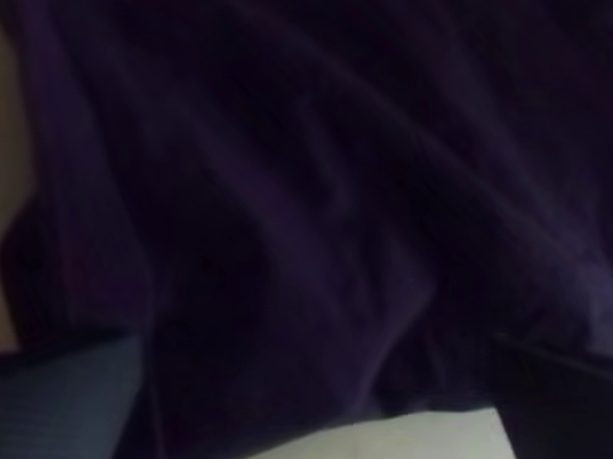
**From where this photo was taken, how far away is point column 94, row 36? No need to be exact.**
Around 15 centimeters

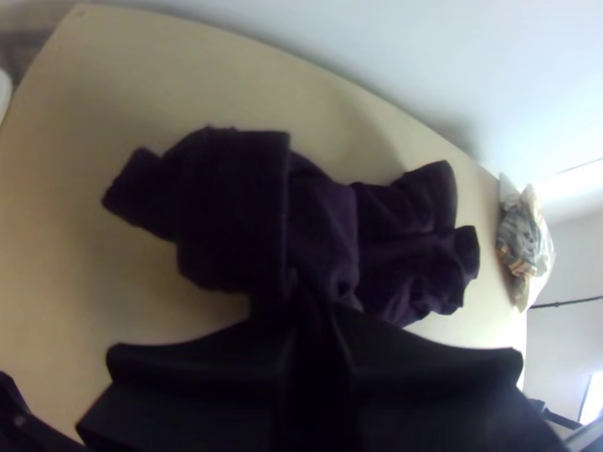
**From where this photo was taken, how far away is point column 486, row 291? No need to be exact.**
Around 54 centimeters

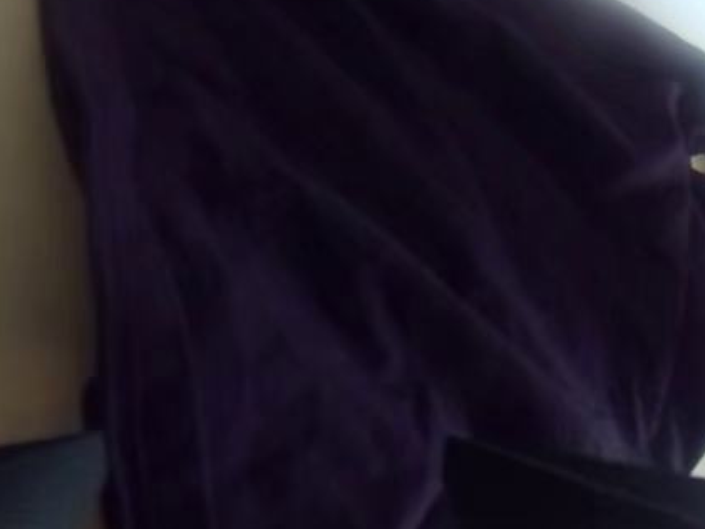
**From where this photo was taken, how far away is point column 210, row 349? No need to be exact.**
Around 16 centimeters

